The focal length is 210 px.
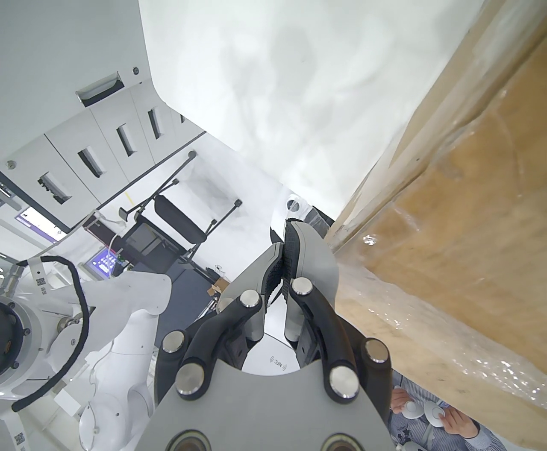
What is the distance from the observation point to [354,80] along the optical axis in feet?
0.612

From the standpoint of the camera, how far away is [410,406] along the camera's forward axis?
66.5cm

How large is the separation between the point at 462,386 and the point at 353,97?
0.884 ft

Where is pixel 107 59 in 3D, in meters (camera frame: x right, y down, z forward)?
(-0.398, -0.418, 0.452)

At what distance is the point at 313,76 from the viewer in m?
0.203

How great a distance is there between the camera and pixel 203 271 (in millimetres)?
2929

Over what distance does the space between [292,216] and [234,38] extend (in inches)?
24.35

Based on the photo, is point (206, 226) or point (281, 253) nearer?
point (281, 253)

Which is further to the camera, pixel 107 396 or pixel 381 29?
pixel 107 396

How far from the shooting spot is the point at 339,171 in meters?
0.271

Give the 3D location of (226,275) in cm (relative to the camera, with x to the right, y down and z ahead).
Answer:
(-59.5, 65.5, 284.0)

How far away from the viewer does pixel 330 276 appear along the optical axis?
94 mm

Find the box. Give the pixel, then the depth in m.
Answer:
[471,206], 0.057 m

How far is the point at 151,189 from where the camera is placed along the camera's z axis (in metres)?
2.050

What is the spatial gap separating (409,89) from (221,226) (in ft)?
6.353

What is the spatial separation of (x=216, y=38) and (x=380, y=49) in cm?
18.5

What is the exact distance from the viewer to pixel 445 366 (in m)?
0.143

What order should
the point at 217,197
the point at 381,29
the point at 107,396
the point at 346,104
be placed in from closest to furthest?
the point at 381,29, the point at 346,104, the point at 107,396, the point at 217,197
